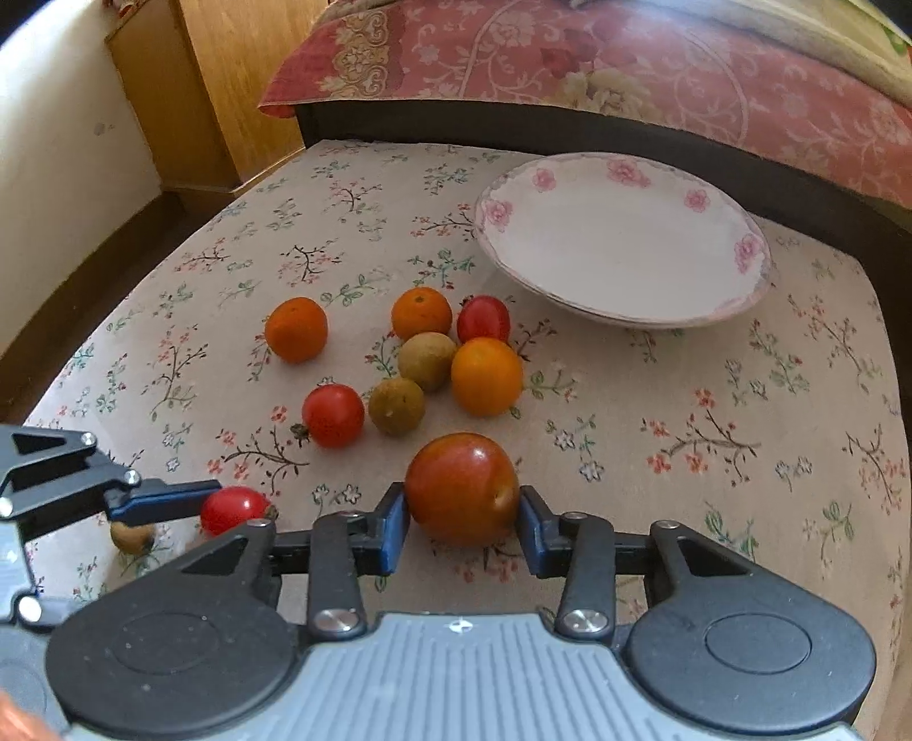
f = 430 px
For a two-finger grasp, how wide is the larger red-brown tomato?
3.5 centimeters.
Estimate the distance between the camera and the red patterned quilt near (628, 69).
24.1 centimeters.
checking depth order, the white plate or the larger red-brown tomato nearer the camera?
The larger red-brown tomato.
